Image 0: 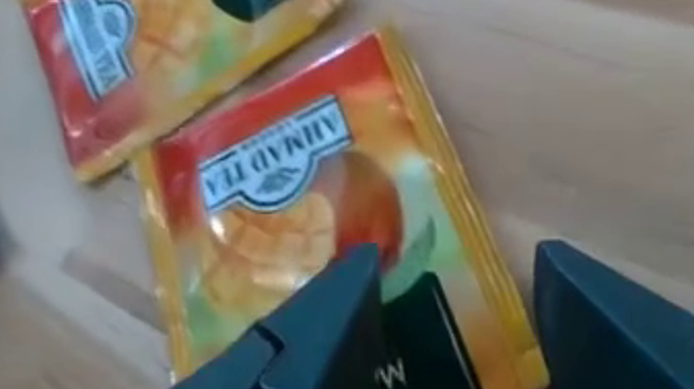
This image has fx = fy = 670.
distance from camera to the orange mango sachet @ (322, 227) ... 12.3 centimetres
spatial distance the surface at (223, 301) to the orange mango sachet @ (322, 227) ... 2.4 centimetres
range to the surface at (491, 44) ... 12.4 centimetres
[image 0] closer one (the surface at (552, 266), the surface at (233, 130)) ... the surface at (552, 266)
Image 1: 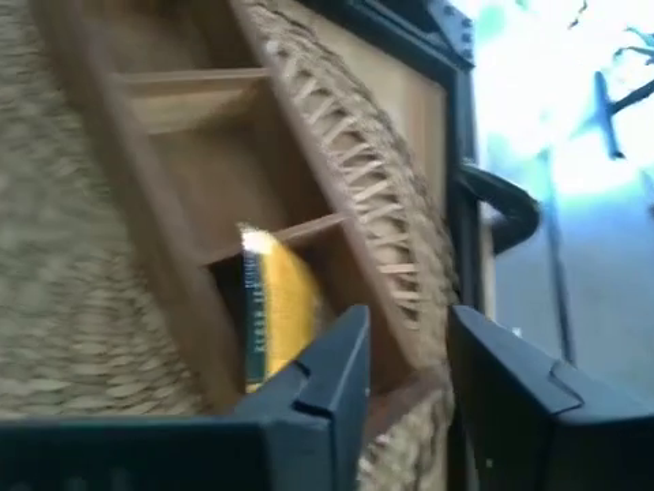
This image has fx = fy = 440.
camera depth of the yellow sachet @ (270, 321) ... 15.2 centimetres
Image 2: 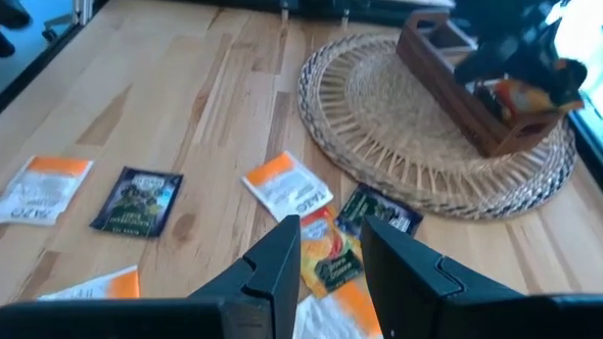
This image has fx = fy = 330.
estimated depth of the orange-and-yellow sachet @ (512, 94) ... 37.1 centimetres
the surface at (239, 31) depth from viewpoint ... 54.9 centimetres
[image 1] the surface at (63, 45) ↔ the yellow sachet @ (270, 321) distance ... 15.7 centimetres
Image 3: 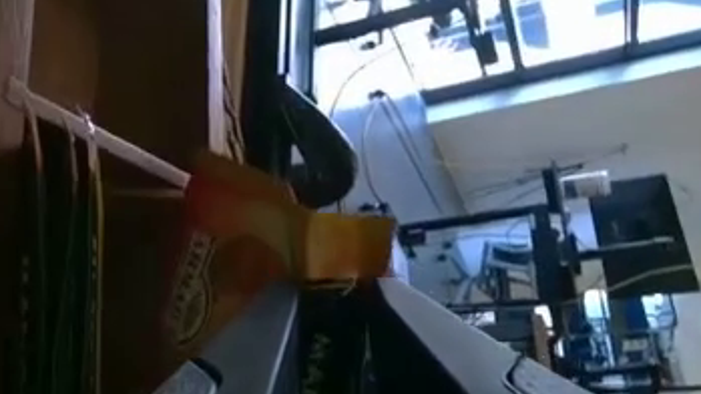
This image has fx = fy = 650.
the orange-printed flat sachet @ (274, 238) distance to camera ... 10.8 centimetres
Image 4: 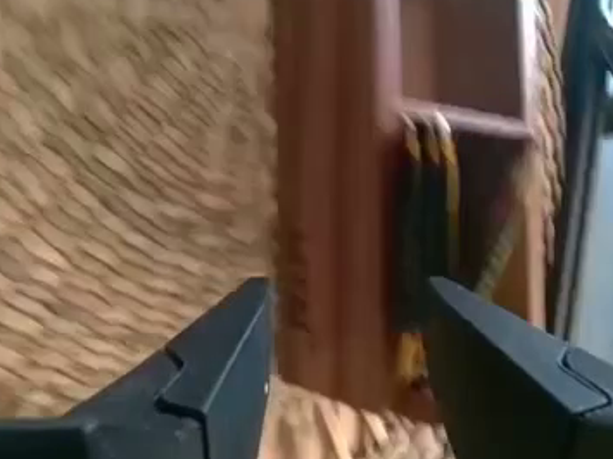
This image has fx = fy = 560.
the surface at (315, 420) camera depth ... 19.6 centimetres
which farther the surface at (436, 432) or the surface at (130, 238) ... the surface at (436, 432)
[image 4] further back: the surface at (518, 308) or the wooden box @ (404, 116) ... the surface at (518, 308)
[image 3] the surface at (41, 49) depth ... 16.9 centimetres
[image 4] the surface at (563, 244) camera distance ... 27.9 centimetres
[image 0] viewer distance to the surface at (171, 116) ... 14.7 centimetres
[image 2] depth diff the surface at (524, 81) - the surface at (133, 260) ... 8.1 centimetres
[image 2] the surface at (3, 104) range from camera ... 39.4 centimetres
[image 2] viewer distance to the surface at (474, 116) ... 41.5 centimetres
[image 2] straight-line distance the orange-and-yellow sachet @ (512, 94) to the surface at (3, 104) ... 59.5 centimetres
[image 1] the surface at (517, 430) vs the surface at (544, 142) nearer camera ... the surface at (517, 430)
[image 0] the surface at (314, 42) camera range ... 14.0 centimetres
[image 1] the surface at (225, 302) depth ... 16.3 centimetres
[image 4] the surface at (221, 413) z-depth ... 6.5 centimetres
